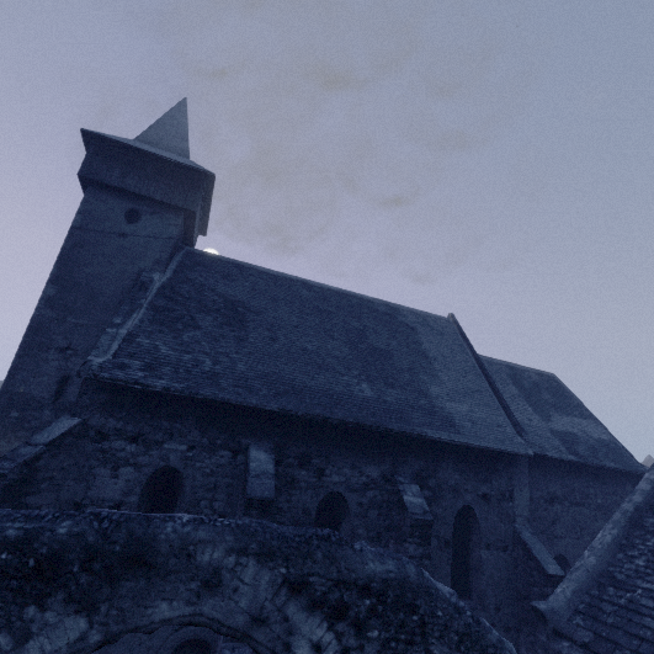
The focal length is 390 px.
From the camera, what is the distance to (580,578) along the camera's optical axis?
1039 centimetres

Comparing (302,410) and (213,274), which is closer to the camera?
(302,410)

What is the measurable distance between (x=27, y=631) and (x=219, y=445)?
17.4 ft

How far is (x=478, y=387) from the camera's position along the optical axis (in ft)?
49.3

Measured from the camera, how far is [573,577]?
10483 millimetres

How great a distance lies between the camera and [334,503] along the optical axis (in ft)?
36.0

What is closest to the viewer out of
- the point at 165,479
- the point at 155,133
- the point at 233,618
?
the point at 233,618

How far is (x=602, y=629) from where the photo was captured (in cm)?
907

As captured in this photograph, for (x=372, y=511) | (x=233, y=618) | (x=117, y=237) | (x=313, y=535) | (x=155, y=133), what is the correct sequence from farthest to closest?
(x=155, y=133)
(x=117, y=237)
(x=372, y=511)
(x=313, y=535)
(x=233, y=618)

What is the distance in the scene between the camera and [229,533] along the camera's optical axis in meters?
5.77

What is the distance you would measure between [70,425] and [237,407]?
12.1ft

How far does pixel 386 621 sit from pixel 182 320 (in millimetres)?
9340

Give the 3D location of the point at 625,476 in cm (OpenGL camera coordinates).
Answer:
(1137, -570, -1479)

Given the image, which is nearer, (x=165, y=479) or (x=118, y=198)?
(x=165, y=479)

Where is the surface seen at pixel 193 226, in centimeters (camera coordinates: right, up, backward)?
(-507, 383, -1515)

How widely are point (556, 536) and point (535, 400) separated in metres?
5.42

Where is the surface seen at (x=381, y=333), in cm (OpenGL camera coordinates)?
(217, -27, -1568)

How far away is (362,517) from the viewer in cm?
1075

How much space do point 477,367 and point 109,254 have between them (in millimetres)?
14274

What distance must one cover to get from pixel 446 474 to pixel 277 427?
5445mm

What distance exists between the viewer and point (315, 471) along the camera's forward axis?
10.7 m

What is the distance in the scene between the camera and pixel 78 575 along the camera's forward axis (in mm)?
5182

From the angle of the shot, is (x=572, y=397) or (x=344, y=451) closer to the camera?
(x=344, y=451)
